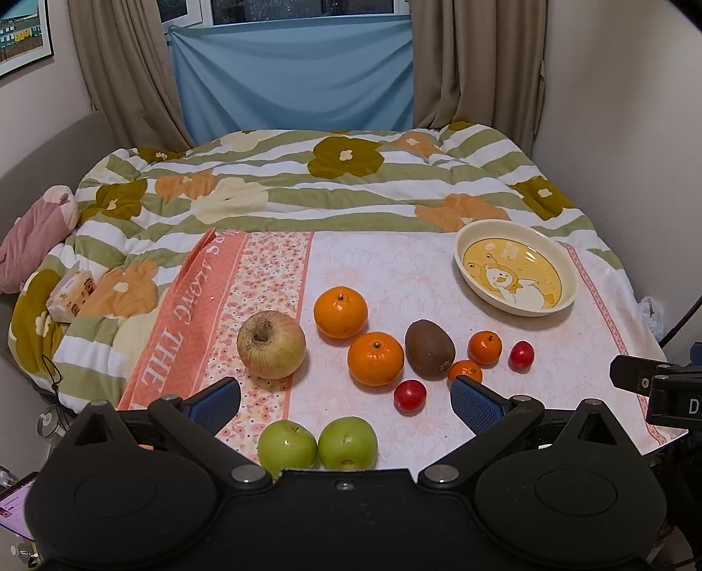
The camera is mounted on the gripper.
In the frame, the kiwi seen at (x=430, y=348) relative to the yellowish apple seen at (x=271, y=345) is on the right.
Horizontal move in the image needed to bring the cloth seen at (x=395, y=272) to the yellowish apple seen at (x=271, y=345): left.
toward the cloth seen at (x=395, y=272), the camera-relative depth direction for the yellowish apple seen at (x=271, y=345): farther
